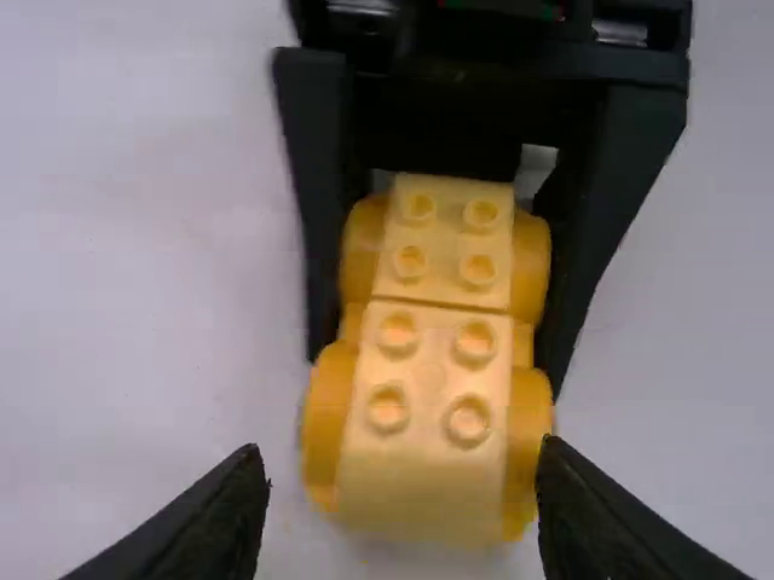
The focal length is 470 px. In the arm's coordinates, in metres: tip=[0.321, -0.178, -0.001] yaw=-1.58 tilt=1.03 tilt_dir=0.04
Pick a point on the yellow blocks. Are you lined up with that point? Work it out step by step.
Yellow blocks: at (428, 423)
Going straight down, the gripper lands at: (402, 474)
Offset right in the picture ≈ 0.006 m
Offset up in the picture ≈ 0.010 m
Picture right, in the arm's axes = (cos(yaw), sin(yaw)) = (cos(-1.58), sin(-1.58)) = (-0.009, -1.000)
Picture up, in the arm's axes = (-sin(yaw), cos(yaw)) = (1.000, -0.009)
Move = offset right × picture right + offset up × picture up = 0.006 × (-0.009, -1.000) + 0.010 × (1.000, -0.009) = (0.010, -0.006) m
Target = tip + move = (0.321, -0.178) + (0.010, -0.006) = (0.331, -0.184) m
Length of the move = √(0.010² + (-0.006)²) = 0.012 m
Lined up (within 0.02 m)? 0.012 < 0.02, so yes
